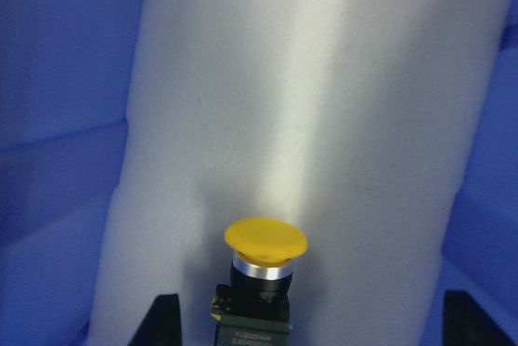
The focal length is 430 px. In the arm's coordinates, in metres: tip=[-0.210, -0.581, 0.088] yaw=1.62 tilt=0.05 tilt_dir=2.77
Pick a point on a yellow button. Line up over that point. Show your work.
Yellow button: pixel (268, 242)
Where the gripper would land: (301, 265)
Error right in the picture ≈ -0.015 m
Error up in the picture ≈ 0.012 m
Picture right, in the arm's axes = (cos(yaw), sin(yaw)) = (cos(1.62), sin(1.62)) = (-0.049, 0.999)
Picture up, in the arm's axes = (-sin(yaw), cos(yaw)) = (-0.999, -0.049)
Move = error right × picture right + error up × picture up = -0.015 × (-0.049, 0.999) + 0.012 × (-0.999, -0.049) = (-0.011, -0.016) m
Target = tip + move = (-0.210, -0.581) + (-0.011, -0.016) = (-0.221, -0.597) m
Distance to move = √((-0.011)² + (-0.016)²) = 0.019 m
Lined up to begin with (within 0.02 m)? 0.019 < 0.02, so yes
